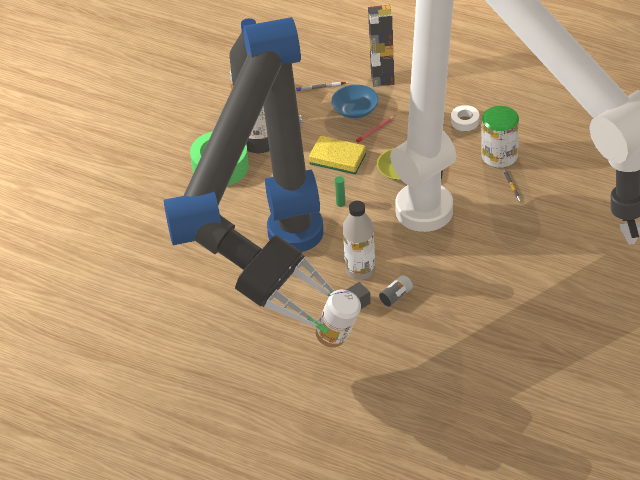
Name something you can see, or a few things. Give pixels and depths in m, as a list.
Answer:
- battery (395, 290): 3.840 m
- cylinder (340, 191): 4.016 m

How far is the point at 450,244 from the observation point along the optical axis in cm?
395.9

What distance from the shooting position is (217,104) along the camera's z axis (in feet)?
14.037

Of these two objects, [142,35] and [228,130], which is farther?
[142,35]

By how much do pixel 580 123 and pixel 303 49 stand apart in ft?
2.080

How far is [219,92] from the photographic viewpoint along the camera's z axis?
4304mm

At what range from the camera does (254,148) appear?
13.645 ft

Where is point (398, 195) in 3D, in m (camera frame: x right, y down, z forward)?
(0.156, -0.088, 4.011)

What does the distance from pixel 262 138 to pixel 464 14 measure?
23.72 inches

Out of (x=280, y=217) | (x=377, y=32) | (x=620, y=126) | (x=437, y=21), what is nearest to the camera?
(x=620, y=126)

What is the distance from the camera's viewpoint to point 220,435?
365.8 centimetres

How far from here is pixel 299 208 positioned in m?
3.894

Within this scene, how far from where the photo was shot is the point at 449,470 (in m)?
3.576

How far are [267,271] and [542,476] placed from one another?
60.4 centimetres

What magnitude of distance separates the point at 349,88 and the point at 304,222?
1.424 ft

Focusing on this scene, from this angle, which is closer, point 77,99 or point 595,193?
point 595,193

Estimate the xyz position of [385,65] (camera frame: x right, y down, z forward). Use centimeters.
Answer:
(13.8, -36.6, 425.0)

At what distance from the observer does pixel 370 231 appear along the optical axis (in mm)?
3828
